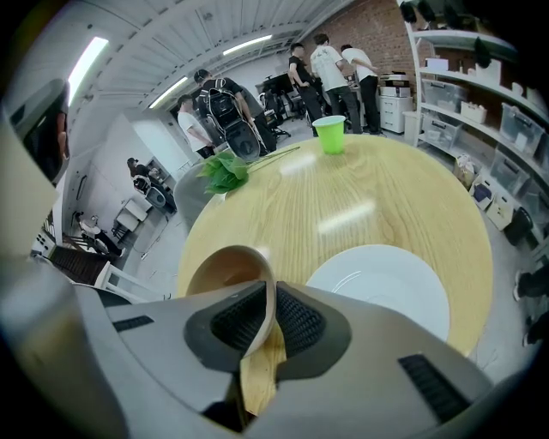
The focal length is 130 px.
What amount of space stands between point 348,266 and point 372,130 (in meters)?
2.794

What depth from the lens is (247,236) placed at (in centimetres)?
22.2

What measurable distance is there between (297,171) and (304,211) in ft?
0.418

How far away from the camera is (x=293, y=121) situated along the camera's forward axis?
13.486 ft

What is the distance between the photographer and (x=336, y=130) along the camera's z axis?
22.9cm

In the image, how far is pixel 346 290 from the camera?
0.112 metres

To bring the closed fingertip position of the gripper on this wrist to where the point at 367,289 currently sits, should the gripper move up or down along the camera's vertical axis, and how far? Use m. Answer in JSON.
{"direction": "down", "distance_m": 0.020}

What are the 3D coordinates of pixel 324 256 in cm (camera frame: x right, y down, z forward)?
(6.4, 4.8, 14.7)

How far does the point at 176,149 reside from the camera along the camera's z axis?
335.9 centimetres

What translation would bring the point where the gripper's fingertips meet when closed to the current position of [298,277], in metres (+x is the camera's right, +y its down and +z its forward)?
(0.039, 0.018, 0.038)

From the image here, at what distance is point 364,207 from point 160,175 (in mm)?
3918

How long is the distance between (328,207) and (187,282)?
0.935ft

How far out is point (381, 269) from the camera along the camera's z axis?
105 millimetres

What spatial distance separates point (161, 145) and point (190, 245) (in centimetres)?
436.6

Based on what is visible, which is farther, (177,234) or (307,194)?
(177,234)

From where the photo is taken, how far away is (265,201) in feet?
0.865

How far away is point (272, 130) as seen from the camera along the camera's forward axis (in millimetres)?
2838

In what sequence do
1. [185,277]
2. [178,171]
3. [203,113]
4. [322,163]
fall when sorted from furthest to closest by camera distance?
1. [178,171]
2. [203,113]
3. [322,163]
4. [185,277]

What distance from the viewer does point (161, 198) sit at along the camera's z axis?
2.452m

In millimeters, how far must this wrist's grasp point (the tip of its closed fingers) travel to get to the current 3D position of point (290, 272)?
57

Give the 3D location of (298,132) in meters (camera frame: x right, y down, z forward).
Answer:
(0.679, -2.169, 2.911)

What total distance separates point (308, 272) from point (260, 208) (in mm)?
155

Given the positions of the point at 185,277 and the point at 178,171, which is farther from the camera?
the point at 178,171

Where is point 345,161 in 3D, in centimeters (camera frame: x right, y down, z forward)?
(15.8, -12.1, 24.6)

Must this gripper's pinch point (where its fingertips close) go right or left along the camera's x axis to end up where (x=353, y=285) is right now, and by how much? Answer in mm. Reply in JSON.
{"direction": "right", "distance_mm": 91}

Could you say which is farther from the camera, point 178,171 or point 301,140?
point 178,171

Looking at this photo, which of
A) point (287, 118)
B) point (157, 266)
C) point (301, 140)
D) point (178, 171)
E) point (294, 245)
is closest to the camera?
point (294, 245)
